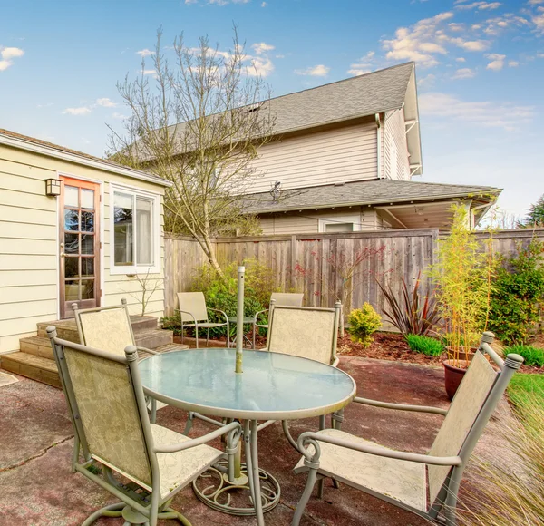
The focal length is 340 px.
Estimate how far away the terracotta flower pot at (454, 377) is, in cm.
332.6
